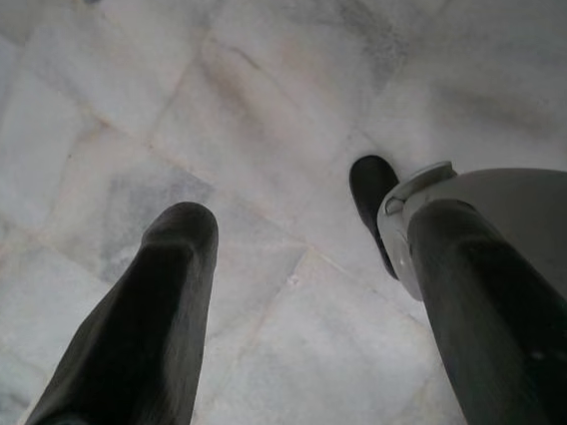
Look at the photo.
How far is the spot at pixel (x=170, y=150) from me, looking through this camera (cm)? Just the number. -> 62.5
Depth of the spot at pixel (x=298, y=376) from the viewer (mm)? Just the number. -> 643
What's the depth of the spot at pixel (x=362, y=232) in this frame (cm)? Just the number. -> 59.7
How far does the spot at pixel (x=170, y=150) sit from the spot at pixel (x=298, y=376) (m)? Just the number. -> 0.408
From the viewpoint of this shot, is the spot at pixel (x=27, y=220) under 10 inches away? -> No.
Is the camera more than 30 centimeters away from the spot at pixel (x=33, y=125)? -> Yes.
